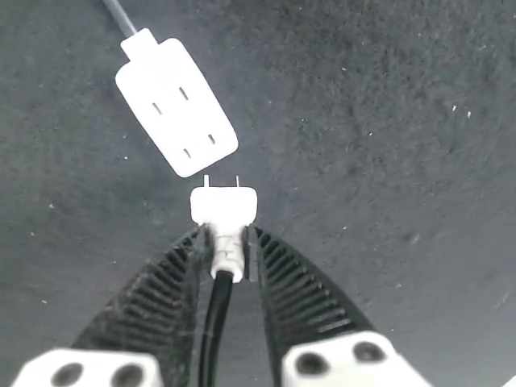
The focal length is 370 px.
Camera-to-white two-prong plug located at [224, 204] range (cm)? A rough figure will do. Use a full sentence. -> In this image, the depth of the white two-prong plug located at [224, 204] is roughly 14 cm.
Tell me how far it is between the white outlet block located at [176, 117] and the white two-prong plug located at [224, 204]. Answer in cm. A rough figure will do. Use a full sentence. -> The distance of the white outlet block located at [176, 117] from the white two-prong plug located at [224, 204] is about 4 cm.
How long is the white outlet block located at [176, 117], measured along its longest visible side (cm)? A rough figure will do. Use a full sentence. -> The actual length of the white outlet block located at [176, 117] is close to 6 cm.
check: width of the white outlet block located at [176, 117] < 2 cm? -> Nope
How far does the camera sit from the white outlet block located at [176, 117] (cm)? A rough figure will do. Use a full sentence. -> The white outlet block located at [176, 117] is at a depth of 14 cm.
